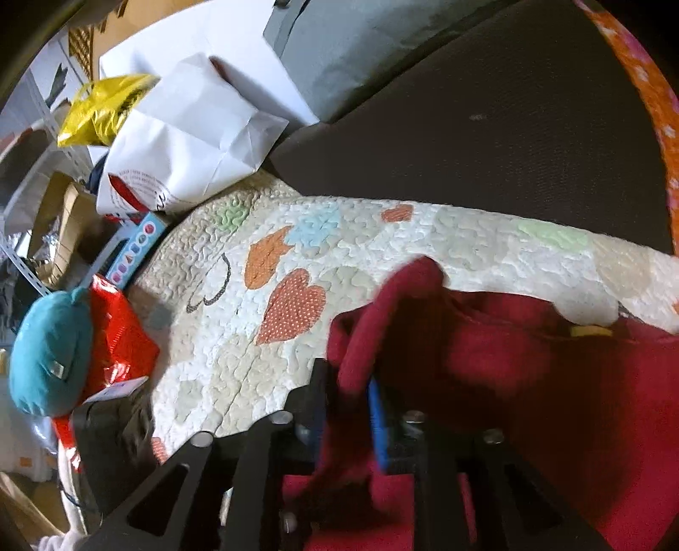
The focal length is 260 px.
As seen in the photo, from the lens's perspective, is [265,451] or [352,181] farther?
[352,181]

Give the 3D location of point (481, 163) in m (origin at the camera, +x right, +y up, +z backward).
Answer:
(0.142, 0.138, -0.214)

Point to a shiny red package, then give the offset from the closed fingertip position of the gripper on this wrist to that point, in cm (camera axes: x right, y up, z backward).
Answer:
(119, 339), offset (-34.7, -2.6, -16.9)

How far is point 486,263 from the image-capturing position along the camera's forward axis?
198 millimetres

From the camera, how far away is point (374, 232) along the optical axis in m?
0.284

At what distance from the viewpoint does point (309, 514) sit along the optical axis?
3.82 inches

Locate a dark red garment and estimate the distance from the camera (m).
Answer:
[552,373], 0.106 m

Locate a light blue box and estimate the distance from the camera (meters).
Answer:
[136,250], 0.438 meters

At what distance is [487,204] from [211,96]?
0.504 meters

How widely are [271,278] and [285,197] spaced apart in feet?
0.712

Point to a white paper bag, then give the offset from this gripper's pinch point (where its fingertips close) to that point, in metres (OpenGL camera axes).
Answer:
(182, 140), offset (-0.297, 0.334, -0.228)

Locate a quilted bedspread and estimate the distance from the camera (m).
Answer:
(382, 237), 0.274 m

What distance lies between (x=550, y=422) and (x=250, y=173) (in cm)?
53.2

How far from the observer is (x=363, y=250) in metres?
0.275

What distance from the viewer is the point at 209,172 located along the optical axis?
0.411 metres

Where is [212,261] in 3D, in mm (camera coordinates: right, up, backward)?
(-234, 70, -438)

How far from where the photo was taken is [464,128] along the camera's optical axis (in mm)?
197

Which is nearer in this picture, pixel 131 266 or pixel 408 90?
pixel 408 90

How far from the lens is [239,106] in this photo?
1.212 feet

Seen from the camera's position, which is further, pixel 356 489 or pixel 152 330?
pixel 152 330

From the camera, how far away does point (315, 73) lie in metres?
0.246

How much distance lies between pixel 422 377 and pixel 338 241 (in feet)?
0.686

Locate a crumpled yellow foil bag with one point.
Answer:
[102, 106]
